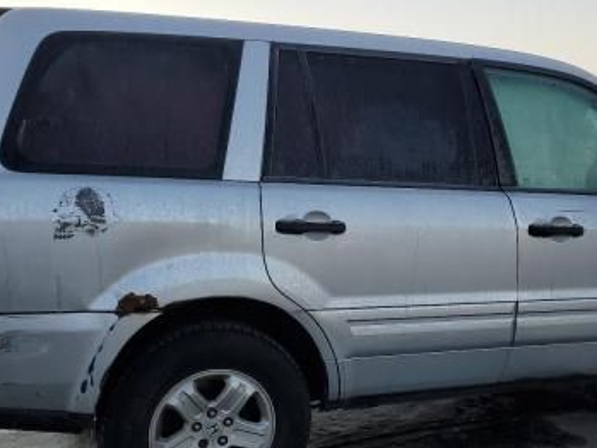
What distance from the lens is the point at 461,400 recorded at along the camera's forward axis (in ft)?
16.6

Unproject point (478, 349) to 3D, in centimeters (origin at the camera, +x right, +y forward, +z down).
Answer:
(77, 375, 54)

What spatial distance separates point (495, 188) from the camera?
380cm

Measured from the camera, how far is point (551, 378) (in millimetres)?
4019

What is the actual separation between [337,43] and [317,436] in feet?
6.60

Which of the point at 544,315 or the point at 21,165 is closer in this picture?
the point at 21,165

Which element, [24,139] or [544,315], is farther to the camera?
[544,315]

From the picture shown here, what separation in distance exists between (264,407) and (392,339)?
1.97 feet

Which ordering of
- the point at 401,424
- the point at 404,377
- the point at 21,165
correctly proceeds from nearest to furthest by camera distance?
the point at 21,165 < the point at 404,377 < the point at 401,424

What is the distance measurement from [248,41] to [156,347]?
1241mm

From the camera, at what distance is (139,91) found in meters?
3.30

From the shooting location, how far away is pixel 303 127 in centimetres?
351

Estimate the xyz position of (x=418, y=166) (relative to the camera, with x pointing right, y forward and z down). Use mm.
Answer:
(498, 3688, -237)

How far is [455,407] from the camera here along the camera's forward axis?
4927 mm

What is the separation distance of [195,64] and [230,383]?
1.21 m

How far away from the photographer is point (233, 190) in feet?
10.8

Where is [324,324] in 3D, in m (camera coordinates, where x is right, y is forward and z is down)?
(0.10, 3.43, 0.39)

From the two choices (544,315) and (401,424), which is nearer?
(544,315)

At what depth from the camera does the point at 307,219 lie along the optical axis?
336 centimetres

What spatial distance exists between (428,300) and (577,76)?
4.61ft

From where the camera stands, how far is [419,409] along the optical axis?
495 centimetres

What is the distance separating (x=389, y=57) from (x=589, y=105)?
1.09m

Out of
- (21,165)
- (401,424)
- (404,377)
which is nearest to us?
(21,165)
